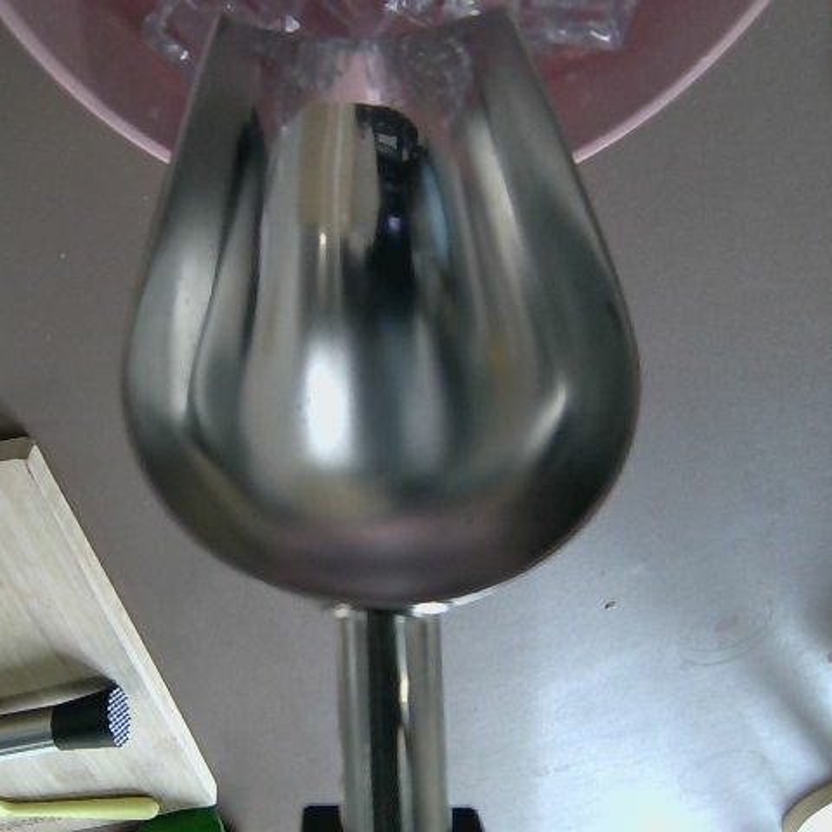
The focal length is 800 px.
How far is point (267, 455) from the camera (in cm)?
12.1
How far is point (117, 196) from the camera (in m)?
0.297
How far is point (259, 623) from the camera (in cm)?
45.8
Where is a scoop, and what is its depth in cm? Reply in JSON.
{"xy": [382, 368], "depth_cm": 12.0}
